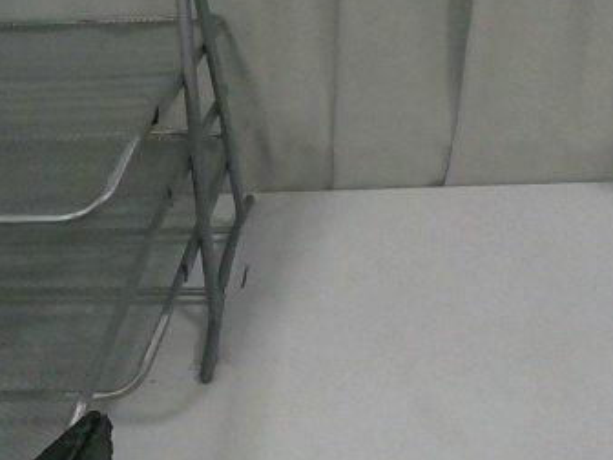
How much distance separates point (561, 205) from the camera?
2.373 ft

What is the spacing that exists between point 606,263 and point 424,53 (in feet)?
0.819

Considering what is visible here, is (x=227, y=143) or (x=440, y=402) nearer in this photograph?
(x=440, y=402)

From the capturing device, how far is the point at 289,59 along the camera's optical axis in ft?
2.233

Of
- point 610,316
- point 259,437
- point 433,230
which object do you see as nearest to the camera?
point 259,437

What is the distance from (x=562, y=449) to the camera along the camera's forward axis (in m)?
0.442

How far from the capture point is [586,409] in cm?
47.2

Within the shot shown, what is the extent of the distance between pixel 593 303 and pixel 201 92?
0.371 meters

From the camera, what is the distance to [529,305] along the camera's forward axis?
0.579 metres

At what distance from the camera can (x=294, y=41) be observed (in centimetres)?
67.1

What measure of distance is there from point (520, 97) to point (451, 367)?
30.3 cm

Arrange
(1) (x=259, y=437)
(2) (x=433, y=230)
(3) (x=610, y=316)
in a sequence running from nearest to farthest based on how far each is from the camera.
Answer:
(1) (x=259, y=437) < (3) (x=610, y=316) < (2) (x=433, y=230)

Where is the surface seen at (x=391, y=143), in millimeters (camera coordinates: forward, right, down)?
(725, 84, -86)

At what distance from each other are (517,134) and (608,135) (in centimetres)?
9.0

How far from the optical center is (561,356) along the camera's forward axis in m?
0.520

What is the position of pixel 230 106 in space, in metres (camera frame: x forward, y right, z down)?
(0.708, -0.073, -0.119)

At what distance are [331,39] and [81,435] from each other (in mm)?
617

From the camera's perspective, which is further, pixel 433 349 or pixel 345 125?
pixel 345 125

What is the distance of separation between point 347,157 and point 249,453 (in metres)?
0.361

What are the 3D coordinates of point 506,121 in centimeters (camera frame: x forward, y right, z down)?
(70.6, 19.4, -10.5)

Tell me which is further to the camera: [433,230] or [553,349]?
[433,230]

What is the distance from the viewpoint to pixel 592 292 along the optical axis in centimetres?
59.2

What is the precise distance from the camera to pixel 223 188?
28.46 inches
